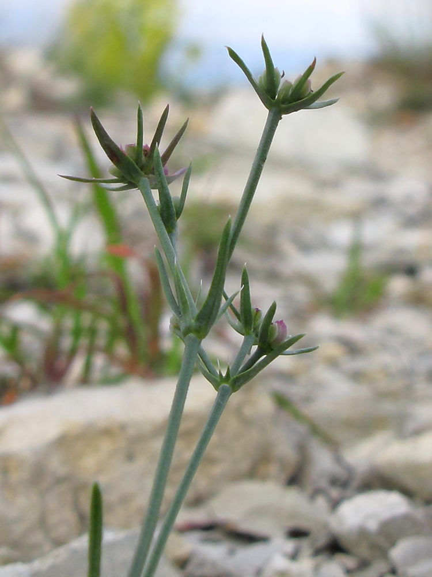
<question>Give me the longest visible dimension of the pointed leaf at pixel (x=215, y=288). Measure in cm. Return JSON.</question>
<answer>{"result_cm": 1.6}</answer>
<question>How far from the camera would you say the pointed leaf at pixel (x=215, y=288) is in cm? Return JSON.</question>
<answer>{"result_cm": 12.9}</answer>
